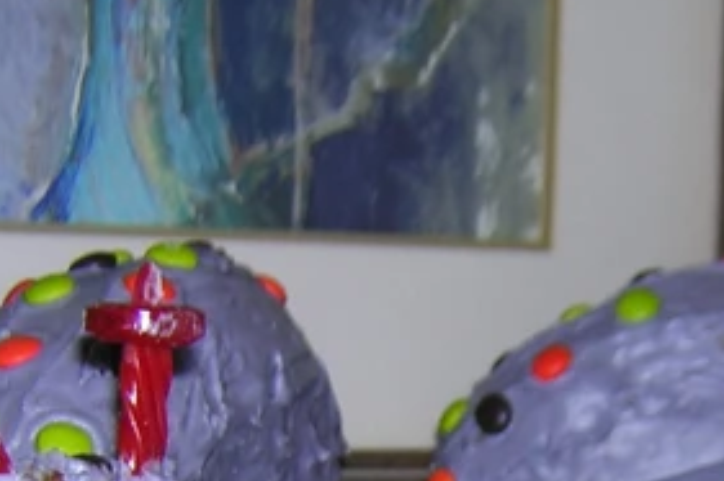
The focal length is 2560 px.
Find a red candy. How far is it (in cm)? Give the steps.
Position in the image: (145, 358)
Edges: (137, 471), (148, 263)
Apparent size = sqrt((148 - 137)^2 + (471 - 263)^2) = 208 px
Actual size: about 4.9 cm
Distance = focal length * actual size / apparent size = 2560 * 4.9 / 208 = 60.3 cm
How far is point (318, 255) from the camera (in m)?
0.962
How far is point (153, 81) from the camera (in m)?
0.909
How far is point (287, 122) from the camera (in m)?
0.932
